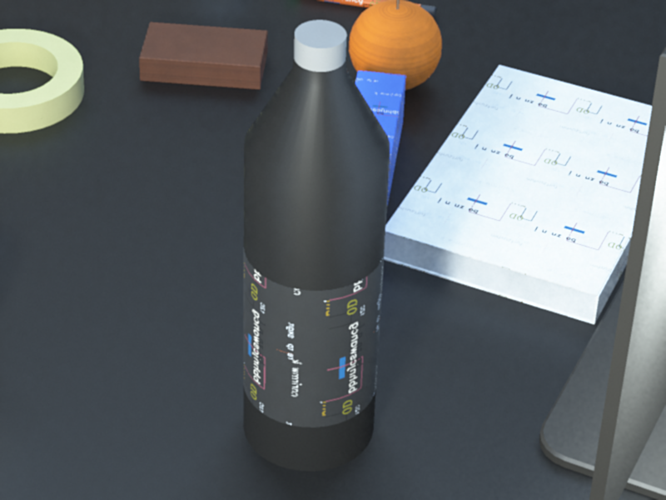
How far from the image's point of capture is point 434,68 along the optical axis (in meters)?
1.633

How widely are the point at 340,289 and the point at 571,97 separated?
45.8 cm

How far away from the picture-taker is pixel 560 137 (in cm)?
155.8

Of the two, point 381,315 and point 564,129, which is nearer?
point 381,315

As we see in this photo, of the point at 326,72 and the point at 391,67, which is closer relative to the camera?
the point at 326,72

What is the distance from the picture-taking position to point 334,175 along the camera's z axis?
1156 millimetres

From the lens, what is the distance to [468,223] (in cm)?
146.9

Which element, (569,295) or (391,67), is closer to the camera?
(569,295)

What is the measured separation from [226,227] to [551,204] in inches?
9.68

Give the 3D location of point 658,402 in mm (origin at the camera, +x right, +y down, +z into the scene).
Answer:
(192, 90, 1172)

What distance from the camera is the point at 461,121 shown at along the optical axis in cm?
157.1

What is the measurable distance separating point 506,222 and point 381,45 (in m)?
0.215

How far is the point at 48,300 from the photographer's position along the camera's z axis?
142.8 cm

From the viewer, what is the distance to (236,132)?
1.596 meters

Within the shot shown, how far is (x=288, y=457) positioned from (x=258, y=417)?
0.033m

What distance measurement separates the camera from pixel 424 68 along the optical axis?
1616mm

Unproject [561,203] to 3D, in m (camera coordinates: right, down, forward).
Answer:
(0.172, -0.035, 1.491)

